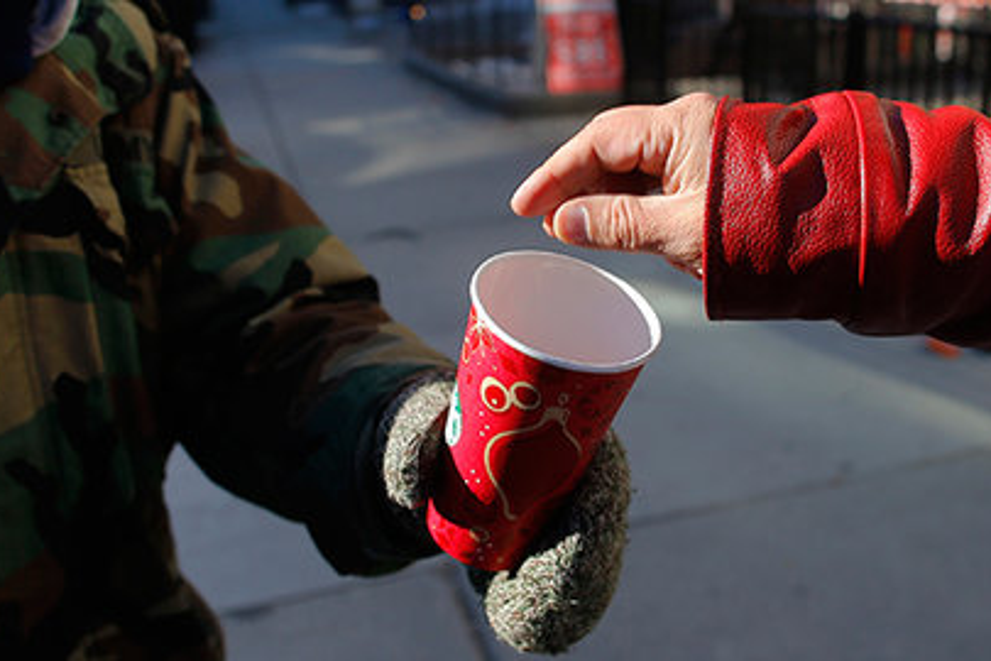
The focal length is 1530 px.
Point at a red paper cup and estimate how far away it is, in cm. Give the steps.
Pixel: (532, 397)
Opposite edges: (468, 564), (586, 263)
Size in the image = √((586 − 468)² + (564 − 263)²) = 323 px
Actual size ≈ 15.3 cm
Distance = focal length × actual size / size in the image = 1530 × 15.3 / 323 = 72.5 cm
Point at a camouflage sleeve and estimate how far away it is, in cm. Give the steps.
Pixel: (267, 334)
Opposite edges: (160, 45), (370, 569)
Size in the image = √((370 − 160)² + (569 − 45)²) = 565 px
Actual size ≈ 32.9 cm
Distance = focal length × actual size / size in the image = 1530 × 32.9 / 565 = 89.1 cm
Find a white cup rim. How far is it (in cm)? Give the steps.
Pixel: (556, 358)
Opposite edges: (471, 282), (656, 343)
Size in the image = √((656 − 471)² + (343 − 282)²) = 195 px
Actual size ≈ 9.1 cm
Distance = focal length × actual size / size in the image = 1530 × 9.1 / 195 = 71.4 cm
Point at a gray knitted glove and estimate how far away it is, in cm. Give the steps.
Pixel: (559, 549)
Opposite edges: (392, 405), (605, 608)
Size in the image = √((605 − 392)² + (608 − 405)²) = 294 px
Actual size ≈ 14.3 cm
Distance = focal length × actual size / size in the image = 1530 × 14.3 / 294 = 74.4 cm
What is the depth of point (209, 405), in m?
0.895
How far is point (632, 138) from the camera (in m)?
0.730
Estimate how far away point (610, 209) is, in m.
0.716
